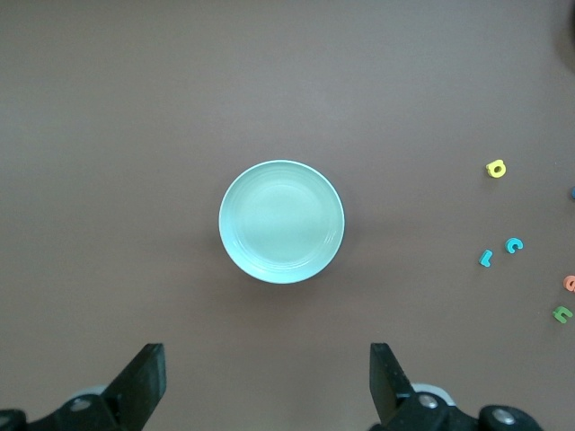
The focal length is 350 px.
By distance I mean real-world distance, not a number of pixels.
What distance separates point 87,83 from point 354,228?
484mm

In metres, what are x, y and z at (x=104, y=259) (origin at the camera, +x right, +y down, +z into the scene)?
(-0.318, 0.070, 0.593)

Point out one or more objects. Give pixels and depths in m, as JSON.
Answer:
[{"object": "green plate", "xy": [281, 222], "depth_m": 0.569}]

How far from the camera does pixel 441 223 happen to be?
1.860ft

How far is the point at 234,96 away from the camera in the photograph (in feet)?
1.78

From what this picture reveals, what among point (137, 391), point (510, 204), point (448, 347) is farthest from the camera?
point (448, 347)

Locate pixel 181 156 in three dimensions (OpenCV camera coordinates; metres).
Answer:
(-0.175, -0.101, 0.560)

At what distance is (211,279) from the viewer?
0.59m

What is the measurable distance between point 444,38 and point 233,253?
0.46 meters

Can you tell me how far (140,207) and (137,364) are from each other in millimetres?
491

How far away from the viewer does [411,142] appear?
1.795 ft

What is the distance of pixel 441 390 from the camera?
2.011 feet

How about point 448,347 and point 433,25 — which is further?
point 448,347

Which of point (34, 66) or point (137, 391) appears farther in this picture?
point (34, 66)

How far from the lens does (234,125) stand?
55.0cm

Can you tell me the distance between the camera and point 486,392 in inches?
24.15

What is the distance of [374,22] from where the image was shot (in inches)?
20.46

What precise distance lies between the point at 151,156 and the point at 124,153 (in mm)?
45
